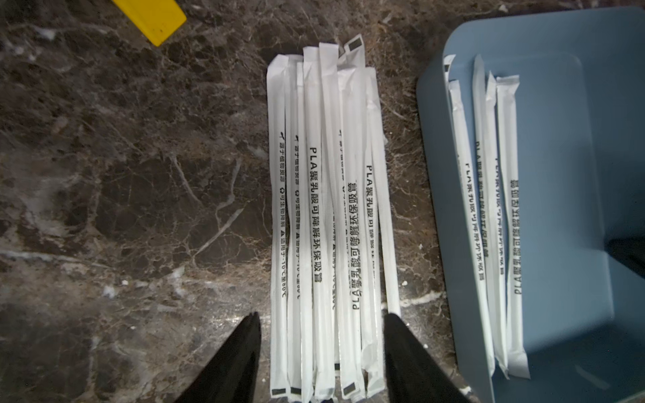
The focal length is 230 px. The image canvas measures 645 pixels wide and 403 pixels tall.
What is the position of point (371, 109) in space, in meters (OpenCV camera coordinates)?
(0.042, -0.061, 0.172)

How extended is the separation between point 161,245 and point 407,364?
0.163 m

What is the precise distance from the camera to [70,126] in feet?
0.489

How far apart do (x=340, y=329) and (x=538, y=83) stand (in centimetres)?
25.8

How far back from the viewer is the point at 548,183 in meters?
0.199

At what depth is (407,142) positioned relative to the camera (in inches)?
7.24

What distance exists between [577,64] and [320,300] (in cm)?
29.7

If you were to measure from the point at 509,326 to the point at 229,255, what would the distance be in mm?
234

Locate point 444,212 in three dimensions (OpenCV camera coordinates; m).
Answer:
(0.098, 0.012, 0.173)

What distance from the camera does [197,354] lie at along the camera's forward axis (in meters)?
0.161

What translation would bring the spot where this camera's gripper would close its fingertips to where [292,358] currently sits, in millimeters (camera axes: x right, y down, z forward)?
(-18, 61, 70)

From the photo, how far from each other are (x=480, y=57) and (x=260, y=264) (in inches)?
9.11

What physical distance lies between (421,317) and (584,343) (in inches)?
6.23

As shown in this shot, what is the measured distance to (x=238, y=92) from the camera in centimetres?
16.5

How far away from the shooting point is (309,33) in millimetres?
172

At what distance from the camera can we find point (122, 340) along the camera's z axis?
0.504ft

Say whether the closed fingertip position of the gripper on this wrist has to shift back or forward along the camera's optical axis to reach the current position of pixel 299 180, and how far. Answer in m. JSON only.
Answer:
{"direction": "forward", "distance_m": 0.069}

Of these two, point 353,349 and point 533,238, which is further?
point 533,238

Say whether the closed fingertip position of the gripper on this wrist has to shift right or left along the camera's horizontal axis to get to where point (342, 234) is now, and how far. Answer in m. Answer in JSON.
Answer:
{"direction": "right", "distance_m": 0.019}

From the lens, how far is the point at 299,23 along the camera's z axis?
171 mm

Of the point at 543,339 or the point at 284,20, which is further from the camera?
the point at 543,339

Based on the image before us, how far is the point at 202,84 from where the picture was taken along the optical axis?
0.529 feet

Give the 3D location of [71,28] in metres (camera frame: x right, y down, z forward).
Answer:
(-0.162, -0.104, 0.149)

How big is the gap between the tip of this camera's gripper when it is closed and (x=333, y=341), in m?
0.092
